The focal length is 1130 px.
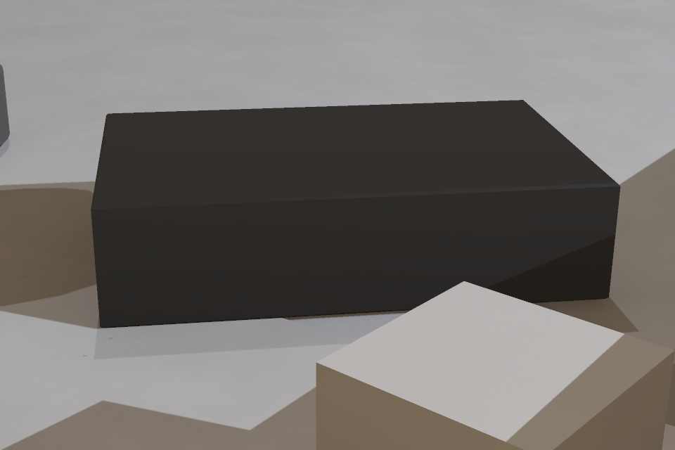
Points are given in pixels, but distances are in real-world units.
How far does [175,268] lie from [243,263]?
18mm

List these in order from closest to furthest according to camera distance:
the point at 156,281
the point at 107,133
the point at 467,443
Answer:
1. the point at 467,443
2. the point at 156,281
3. the point at 107,133

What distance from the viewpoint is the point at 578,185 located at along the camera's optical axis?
12.27 inches

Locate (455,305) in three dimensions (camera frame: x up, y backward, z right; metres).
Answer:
(-0.016, -0.217, 0.023)

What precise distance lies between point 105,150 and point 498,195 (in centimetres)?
11.8

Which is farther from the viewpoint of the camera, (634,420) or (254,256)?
(254,256)

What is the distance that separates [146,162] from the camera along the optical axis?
1.075 ft

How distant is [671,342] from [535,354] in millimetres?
120

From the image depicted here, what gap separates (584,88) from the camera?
1.825ft

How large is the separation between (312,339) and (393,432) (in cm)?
11.5

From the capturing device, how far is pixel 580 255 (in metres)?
0.319

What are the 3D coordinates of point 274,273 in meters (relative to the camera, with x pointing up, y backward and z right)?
(-0.013, -0.308, -0.017)

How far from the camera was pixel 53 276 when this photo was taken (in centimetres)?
33.9

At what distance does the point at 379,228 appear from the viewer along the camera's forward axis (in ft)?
1.008

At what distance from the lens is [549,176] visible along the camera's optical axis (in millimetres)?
318

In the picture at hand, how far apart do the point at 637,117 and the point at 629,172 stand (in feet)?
0.263

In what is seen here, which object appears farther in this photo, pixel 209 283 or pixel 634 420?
pixel 209 283

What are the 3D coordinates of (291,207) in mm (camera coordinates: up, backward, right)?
(5, -301, -12)

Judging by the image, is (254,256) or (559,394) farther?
(254,256)

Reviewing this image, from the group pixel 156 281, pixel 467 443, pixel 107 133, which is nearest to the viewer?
pixel 467 443

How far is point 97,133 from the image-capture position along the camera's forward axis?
1.575 feet

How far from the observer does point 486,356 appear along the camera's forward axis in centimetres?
19.8

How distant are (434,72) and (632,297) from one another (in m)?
0.277
